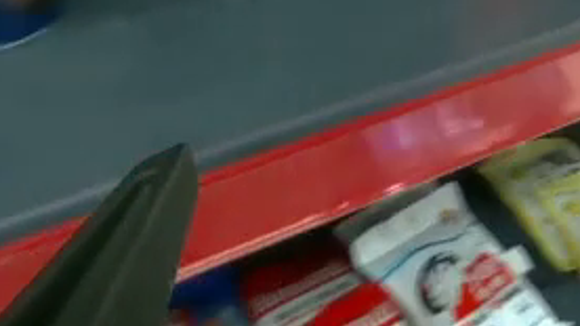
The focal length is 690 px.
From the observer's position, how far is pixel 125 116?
0.342 meters

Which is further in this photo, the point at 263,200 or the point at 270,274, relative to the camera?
the point at 270,274

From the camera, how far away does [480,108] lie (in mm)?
331

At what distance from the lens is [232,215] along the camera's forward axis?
0.309 m

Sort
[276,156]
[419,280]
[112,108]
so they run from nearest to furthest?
[276,156] → [112,108] → [419,280]

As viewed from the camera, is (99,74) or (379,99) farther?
(99,74)

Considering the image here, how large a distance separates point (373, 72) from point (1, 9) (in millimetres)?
200

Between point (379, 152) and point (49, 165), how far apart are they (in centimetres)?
14.4

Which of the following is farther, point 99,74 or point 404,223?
point 404,223

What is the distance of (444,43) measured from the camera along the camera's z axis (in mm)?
346

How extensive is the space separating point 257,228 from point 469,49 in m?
0.137

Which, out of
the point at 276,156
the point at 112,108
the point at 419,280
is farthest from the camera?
the point at 419,280

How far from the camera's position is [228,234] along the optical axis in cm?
31.0

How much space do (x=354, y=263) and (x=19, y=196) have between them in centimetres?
47.5

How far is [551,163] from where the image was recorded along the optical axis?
81.0 centimetres

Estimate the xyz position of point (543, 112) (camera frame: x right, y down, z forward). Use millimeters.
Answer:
(132, -26, 343)

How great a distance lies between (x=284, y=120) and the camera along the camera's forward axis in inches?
12.54

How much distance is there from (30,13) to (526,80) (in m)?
0.266

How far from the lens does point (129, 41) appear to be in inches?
15.57

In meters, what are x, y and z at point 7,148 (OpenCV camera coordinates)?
(-0.124, -0.006, 0.337)

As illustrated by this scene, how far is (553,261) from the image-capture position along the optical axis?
72.0 cm

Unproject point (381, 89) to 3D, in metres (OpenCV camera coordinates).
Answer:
(0.044, -0.034, 0.324)

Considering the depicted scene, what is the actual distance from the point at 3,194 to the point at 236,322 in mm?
413
